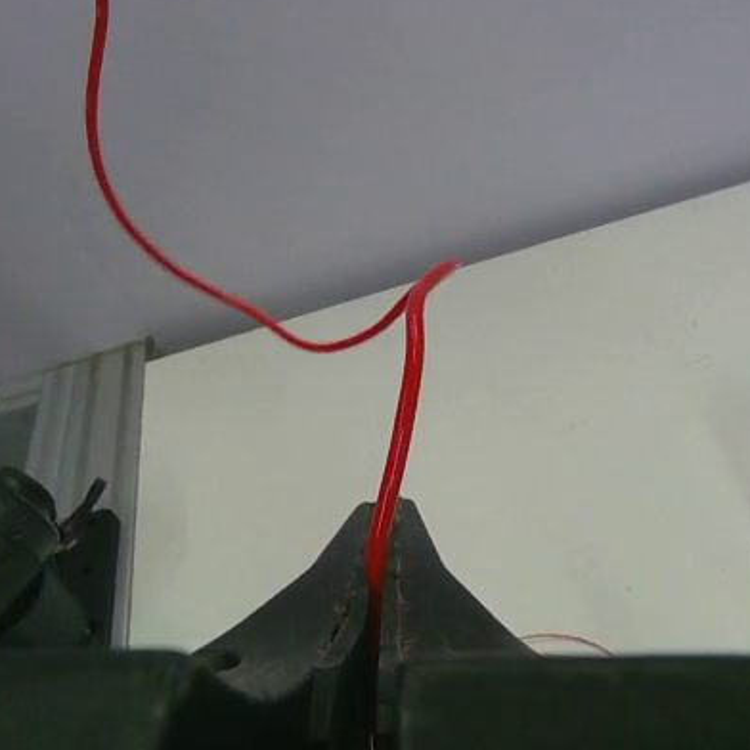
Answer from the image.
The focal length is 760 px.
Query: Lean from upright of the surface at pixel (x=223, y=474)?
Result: 90°
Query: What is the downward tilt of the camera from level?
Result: 40°
